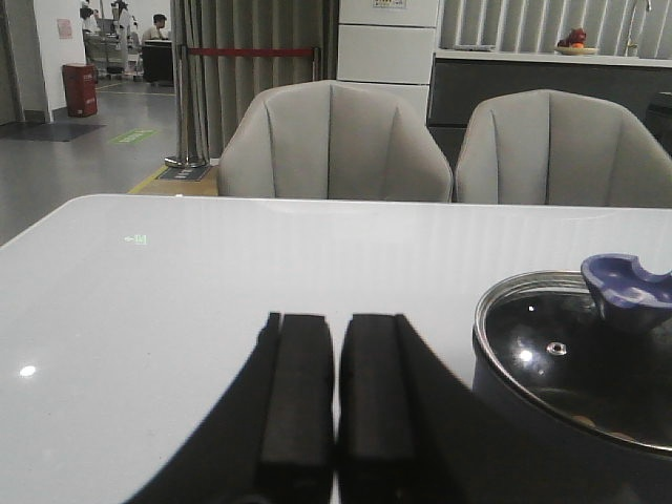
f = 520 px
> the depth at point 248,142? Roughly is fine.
approx. 107 centimeters
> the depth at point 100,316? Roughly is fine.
approx. 51 centimeters
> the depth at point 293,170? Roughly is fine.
approx. 113 centimeters
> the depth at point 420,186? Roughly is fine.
approx. 109 centimeters
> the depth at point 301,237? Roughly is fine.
approx. 72 centimeters
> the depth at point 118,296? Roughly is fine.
approx. 54 centimeters
